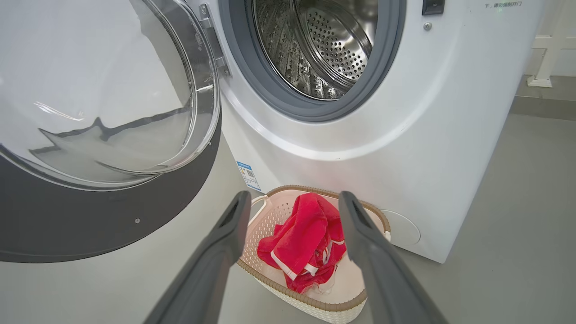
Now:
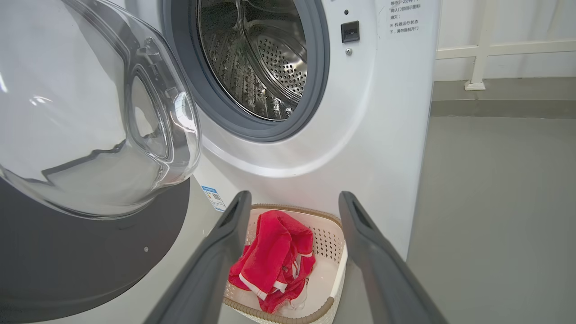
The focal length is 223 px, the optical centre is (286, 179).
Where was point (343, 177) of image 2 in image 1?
[392, 167]
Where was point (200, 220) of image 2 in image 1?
[231, 194]
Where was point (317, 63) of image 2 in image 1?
[386, 37]
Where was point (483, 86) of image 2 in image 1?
[549, 83]
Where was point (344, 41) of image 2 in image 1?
[424, 14]
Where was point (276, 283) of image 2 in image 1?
[307, 266]
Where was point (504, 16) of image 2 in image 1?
out of view
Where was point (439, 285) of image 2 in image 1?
[478, 292]
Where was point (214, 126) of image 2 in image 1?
[257, 100]
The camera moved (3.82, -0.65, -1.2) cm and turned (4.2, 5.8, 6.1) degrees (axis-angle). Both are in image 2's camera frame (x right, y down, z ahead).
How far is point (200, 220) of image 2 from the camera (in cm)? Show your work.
Same point in image 1: (231, 194)
Lens distortion: small
Without the rotation = (231, 194) rotated by (-4.2, -5.8, -6.1) degrees = (209, 218)
Parallax in x = 209 - 200 = 9 px, too small to triangulate
Depth by eye: about 82.2 cm
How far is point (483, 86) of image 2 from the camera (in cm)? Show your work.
Same point in image 1: (549, 83)
Lens distortion: too large to triangulate
Depth by eye: about 95.6 cm
